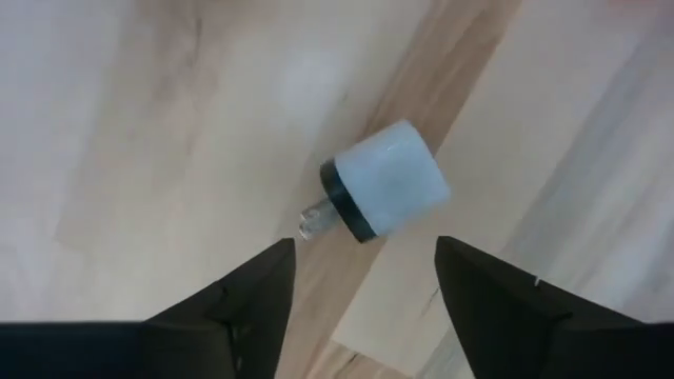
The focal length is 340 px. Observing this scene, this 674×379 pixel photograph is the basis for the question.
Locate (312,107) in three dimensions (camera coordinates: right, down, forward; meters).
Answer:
(-0.011, -0.034, 0.136)

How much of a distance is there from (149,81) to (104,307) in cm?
10.8

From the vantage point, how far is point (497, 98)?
0.431ft

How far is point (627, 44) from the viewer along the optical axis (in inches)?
4.91

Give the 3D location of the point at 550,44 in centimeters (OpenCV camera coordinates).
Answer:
(7.9, -5.5, 12.6)

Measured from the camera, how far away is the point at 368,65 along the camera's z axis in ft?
0.432

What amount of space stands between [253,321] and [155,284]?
114 mm

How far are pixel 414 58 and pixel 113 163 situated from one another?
0.436ft

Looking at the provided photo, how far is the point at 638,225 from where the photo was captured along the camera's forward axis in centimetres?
13.9

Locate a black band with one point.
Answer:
(348, 201)

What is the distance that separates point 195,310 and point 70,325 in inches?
1.09

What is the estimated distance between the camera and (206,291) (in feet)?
0.226

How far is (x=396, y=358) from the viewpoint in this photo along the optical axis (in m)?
0.158

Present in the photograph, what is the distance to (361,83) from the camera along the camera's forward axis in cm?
13.3

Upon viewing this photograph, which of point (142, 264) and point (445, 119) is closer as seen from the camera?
point (445, 119)

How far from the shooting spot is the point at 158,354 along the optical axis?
3.8 centimetres
